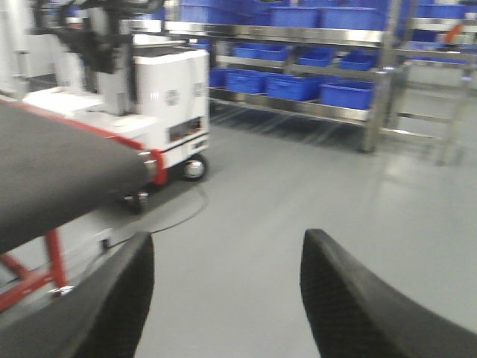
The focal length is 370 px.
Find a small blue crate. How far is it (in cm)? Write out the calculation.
Position in the image: (346, 93)
Edges: (322, 91), (372, 96)
Size in the image = √((372 - 322)² + (96 - 91)²) = 50 px
Actual size ≈ 35.7 cm
Depth = focal length × actual size / size in the image = 370 × 35.7 / 50 = 264.2 cm
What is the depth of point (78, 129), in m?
1.00
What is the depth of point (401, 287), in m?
1.52
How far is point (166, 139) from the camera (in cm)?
206.5
